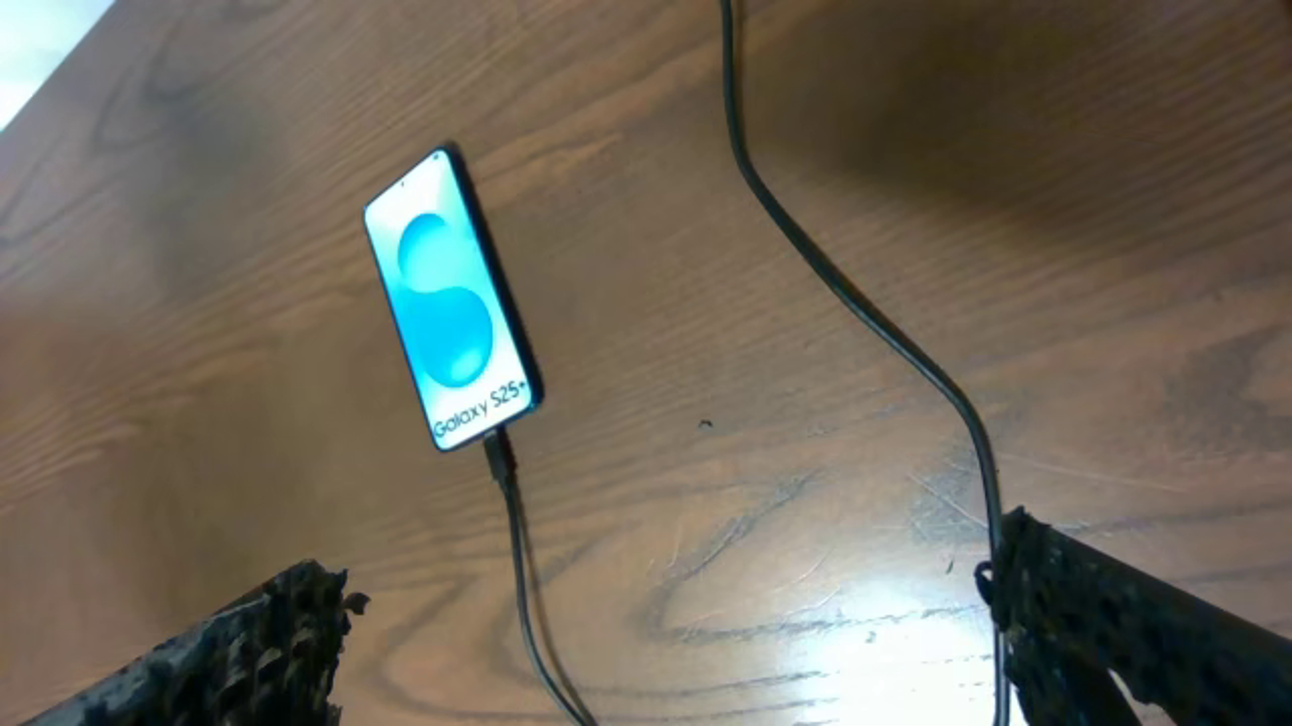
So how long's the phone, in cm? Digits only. 15.3
